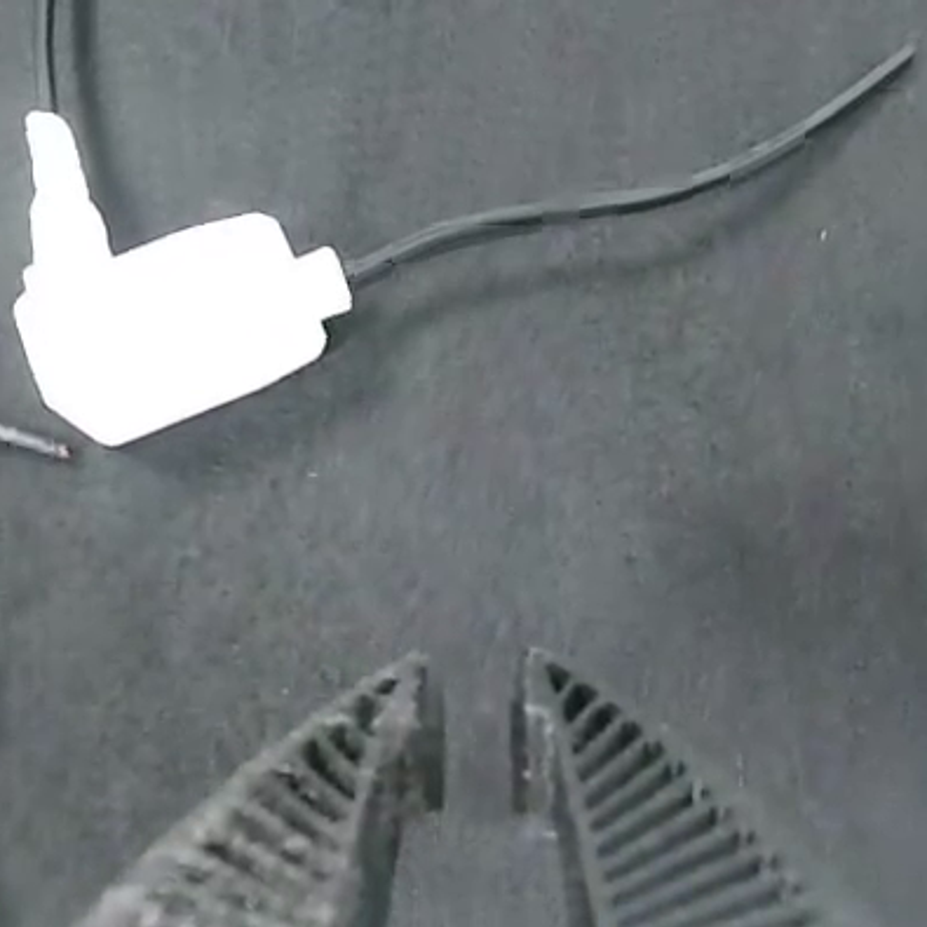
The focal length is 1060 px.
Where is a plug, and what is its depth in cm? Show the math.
Position in the image: (144, 339)
Opposite edges: (84, 432), (180, 231)
Size in pixels = sqrt((180 - 84)**2 + (432 - 231)**2) = 223 px
True size ~ 4.2 cm
Depth = focal length * true size / size in pixels = 1060 * 4.2 / 223 = 20.0 cm
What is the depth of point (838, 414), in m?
0.214
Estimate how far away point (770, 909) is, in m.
0.090
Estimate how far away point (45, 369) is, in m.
0.194
